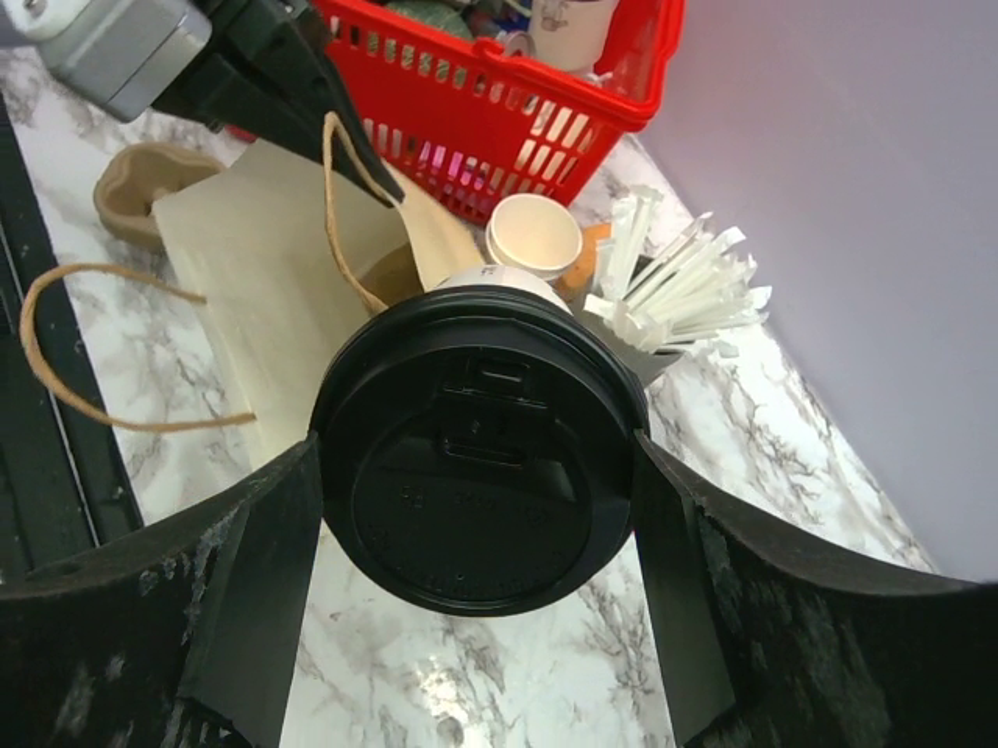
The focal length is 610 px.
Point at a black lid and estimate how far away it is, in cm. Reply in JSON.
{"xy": [476, 419], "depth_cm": 14.1}
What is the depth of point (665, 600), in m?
0.12
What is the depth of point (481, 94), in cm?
53.5
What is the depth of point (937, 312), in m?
0.60
